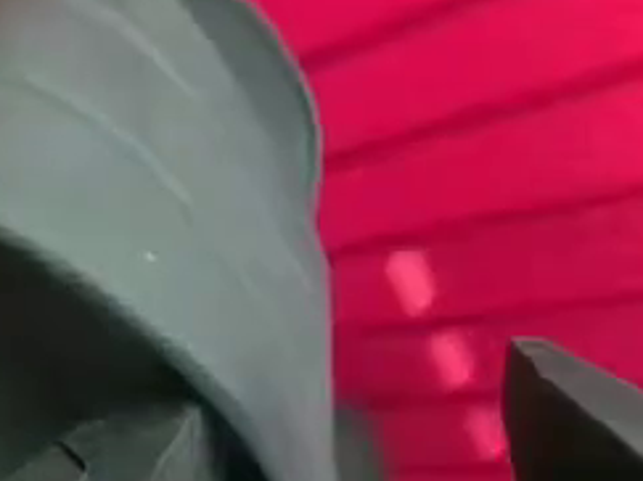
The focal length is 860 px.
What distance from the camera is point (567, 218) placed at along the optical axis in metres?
0.248

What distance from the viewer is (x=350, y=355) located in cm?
31.6

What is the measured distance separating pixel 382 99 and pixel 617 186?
7.0cm

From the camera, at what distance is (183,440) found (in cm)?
7.8

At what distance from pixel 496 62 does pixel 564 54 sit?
1.8cm

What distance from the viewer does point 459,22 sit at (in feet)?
0.759

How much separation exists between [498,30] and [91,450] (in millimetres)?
183

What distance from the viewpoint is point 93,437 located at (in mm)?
76

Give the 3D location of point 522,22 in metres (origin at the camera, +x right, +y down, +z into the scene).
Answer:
(0.051, -0.056, 0.224)

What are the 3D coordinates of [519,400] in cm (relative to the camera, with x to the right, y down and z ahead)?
(2.3, 1.9, 10.2)

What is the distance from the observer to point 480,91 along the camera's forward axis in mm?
239

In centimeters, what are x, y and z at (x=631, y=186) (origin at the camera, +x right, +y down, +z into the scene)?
(8.2, -1.5, 23.4)

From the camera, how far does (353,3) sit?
0.800ft

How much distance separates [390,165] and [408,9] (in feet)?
0.165

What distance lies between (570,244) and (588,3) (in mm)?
71

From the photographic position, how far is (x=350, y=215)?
284mm

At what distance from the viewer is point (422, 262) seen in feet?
0.921

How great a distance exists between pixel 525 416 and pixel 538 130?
15.1 centimetres
